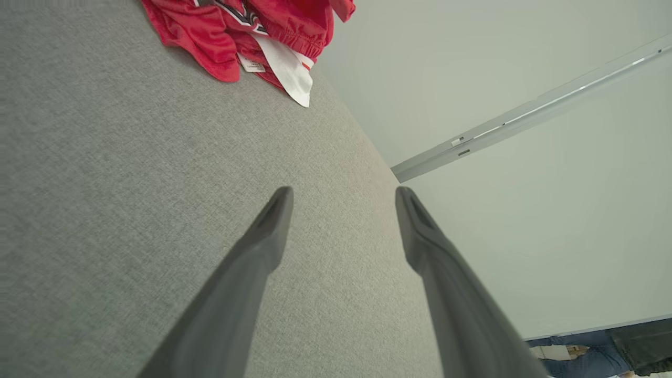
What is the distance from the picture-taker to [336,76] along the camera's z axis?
0.737 meters

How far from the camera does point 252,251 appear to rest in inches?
2.90

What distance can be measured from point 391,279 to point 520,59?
2.110 feet

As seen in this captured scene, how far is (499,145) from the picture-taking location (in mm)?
748

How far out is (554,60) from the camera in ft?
1.959

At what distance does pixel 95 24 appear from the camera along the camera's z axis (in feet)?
0.538

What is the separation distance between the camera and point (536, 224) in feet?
2.826

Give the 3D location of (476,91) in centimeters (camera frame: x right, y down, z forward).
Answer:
(37.6, -24.3, 68.1)

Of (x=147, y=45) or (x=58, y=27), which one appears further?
(x=147, y=45)

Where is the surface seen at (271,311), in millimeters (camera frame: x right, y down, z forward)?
(-47, 95, 186)

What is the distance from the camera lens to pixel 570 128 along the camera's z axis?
676mm

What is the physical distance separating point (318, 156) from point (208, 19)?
0.165 metres

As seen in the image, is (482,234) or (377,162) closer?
(377,162)

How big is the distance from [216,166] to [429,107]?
0.675 metres

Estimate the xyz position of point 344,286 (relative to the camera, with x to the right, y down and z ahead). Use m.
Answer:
(0.008, 0.102, 0.249)

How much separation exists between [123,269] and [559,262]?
1.254 metres

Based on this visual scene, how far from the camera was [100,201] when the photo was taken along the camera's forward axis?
0.441 feet

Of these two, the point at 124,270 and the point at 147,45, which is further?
the point at 147,45

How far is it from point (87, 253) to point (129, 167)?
0.170ft

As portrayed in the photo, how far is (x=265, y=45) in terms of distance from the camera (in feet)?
0.837

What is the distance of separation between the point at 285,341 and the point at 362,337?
90mm

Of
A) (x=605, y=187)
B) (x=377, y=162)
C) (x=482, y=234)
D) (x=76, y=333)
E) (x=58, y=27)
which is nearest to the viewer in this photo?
(x=76, y=333)

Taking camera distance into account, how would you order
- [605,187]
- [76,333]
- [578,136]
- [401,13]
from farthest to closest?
[605,187] → [578,136] → [401,13] → [76,333]
